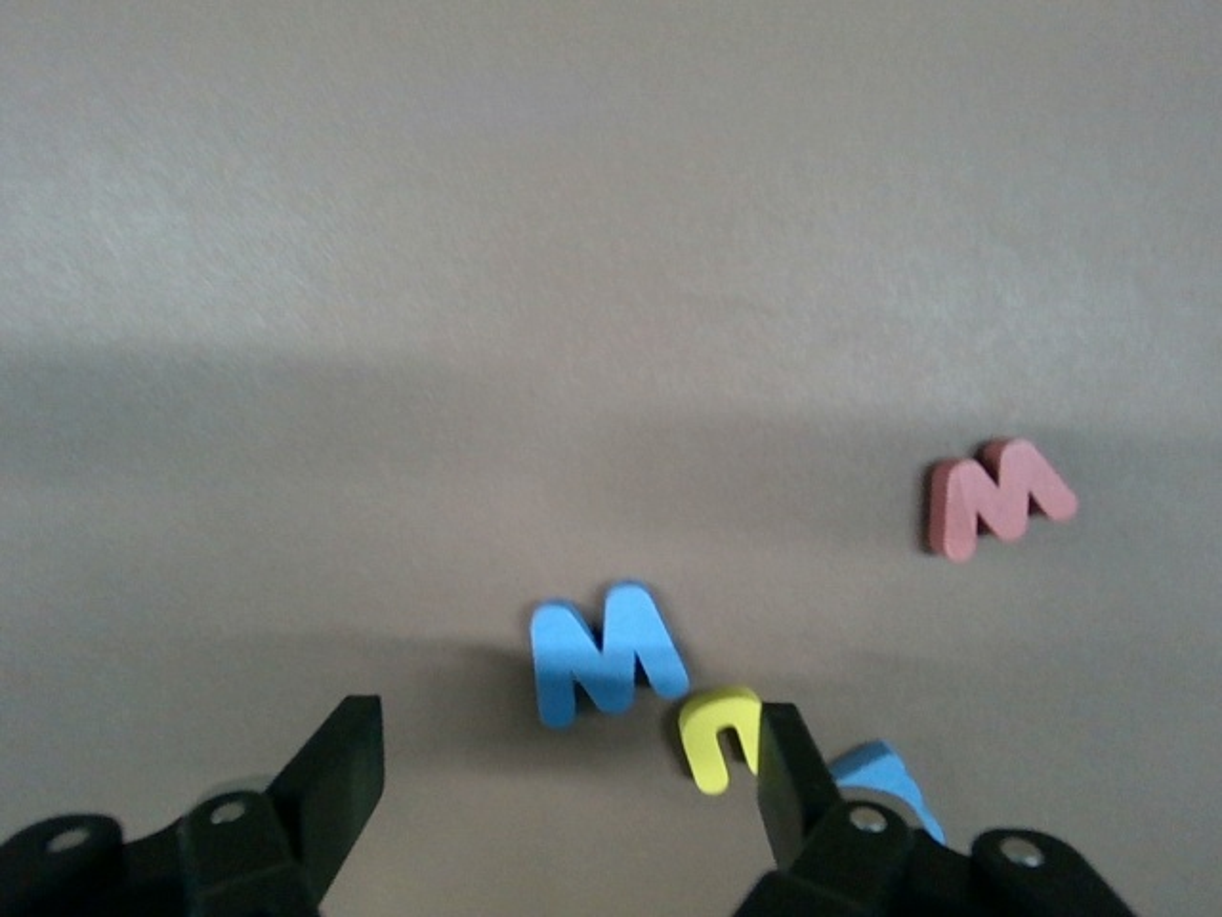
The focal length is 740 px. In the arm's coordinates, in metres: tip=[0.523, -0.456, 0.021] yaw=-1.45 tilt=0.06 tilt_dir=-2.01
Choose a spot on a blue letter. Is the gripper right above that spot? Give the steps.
Blue letter: pixel (608, 656)
Where the gripper would land: (571, 703)
Error right in the image ~ 0.010 m
Error up in the image ~ 0.012 m
Image right, in the arm's axes = (cos(yaw), sin(yaw)) = (cos(-1.45), sin(-1.45)) = (0.121, -0.993)
Image up, in the arm's axes = (-sin(yaw), cos(yaw)) = (0.993, 0.121)
Move = error right * image right + error up * image up = 0.010 * (0.121, -0.993) + 0.012 * (0.993, 0.121) = (0.013, -0.008) m
Target = tip + move = (0.523, -0.456) + (0.013, -0.008) = (0.536, -0.464) m
Length of the move = sqrt(0.013**2 + (-0.008)**2) = 0.015 m
Lined up (within 0.02 m)? 0.015 < 0.02, so yes
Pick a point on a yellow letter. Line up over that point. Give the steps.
Yellow letter: pixel (703, 738)
Where the gripper would land: (571, 703)
Error right in the image ~ 0.034 m
Error up in the image ~ -0.011 m
Image right, in the arm's axes = (cos(yaw), sin(yaw)) = (cos(-1.45), sin(-1.45)) = (0.121, -0.993)
Image up, in the arm's axes = (-sin(yaw), cos(yaw)) = (0.993, 0.121)
Move = error right * image right + error up * image up = 0.034 * (0.121, -0.993) + (-0.011) * (0.993, 0.121) = (-0.007, -0.035) m
Target = tip + move = (0.523, -0.456) + (-0.007, -0.035) = (0.516, -0.491) m
Length of the move = sqrt((-0.007)**2 + (-0.035)**2) = 0.036 m
Lined up before the move (within 0.02 m)? 0.036 >= 0.02, so no
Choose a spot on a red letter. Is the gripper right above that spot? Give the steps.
Red letter: pixel (997, 499)
Where the gripper would land: (571, 703)
Error right in the image ~ 0.108 m
Error up in the image ~ 0.048 m
Image right, in the arm's axes = (cos(yaw), sin(yaw)) = (cos(-1.45), sin(-1.45)) = (0.121, -0.993)
Image up, in the arm's axes = (-sin(yaw), cos(yaw)) = (0.993, 0.121)
Move = error right * image right + error up * image up = 0.108 * (0.121, -0.993) + 0.048 * (0.993, 0.121) = (0.061, -0.101) m
Target = tip + move = (0.523, -0.456) + (0.061, -0.101) = (0.584, -0.557) m
Length of the move = sqrt(0.061**2 + (-0.101)**2) = 0.118 m
Lined up (within 0.02 m)? 0.118 >= 0.02, so no
